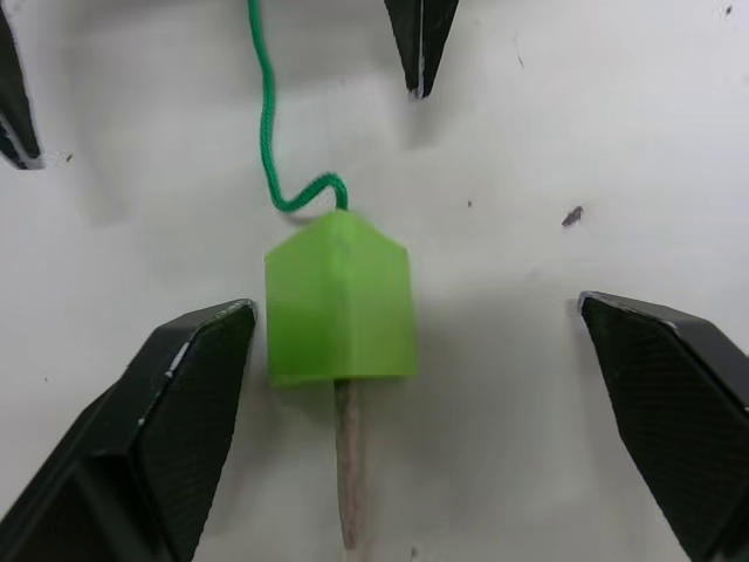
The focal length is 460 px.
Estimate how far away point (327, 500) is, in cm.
9.1
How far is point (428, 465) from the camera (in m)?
0.093
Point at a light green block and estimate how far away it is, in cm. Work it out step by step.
Location: (339, 315)
Edges: (331, 212), (344, 378)
Size in the image = √((344 - 331)² + (378 - 212)²) = 167 px
Real size ≈ 3.1 cm
Depth = focal length · real size / size in the image = 460 · 3.1 / 167 = 8.5 cm
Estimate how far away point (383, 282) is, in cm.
9.3
